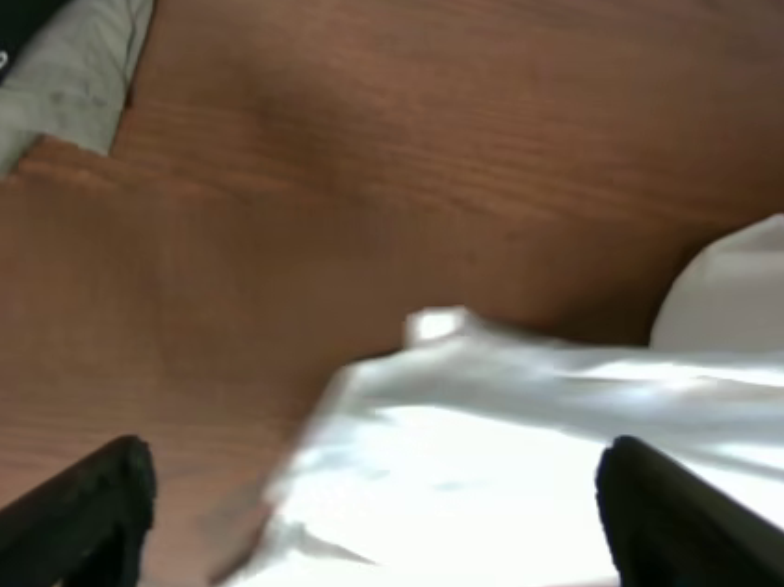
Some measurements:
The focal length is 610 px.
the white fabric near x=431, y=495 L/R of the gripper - Right.
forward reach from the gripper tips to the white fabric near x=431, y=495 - 0.212 m.
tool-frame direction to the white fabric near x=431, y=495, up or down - Down.
